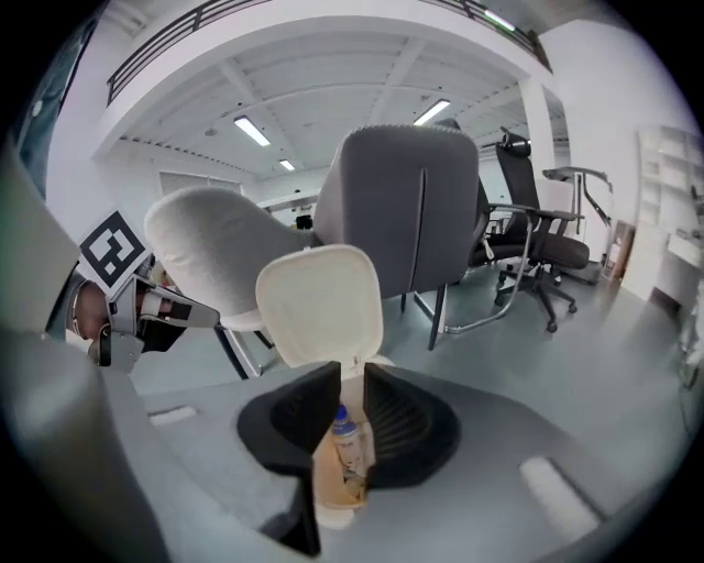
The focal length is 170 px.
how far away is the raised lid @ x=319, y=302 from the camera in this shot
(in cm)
The range from the camera to the raised lid @ x=319, y=302 is 25.6 cm.
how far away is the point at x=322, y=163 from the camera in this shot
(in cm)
The range from the camera to the point at x=322, y=163 is 475.6 cm.
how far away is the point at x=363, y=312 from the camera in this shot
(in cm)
The range from the camera to the point at x=363, y=312 is 28.0 cm.
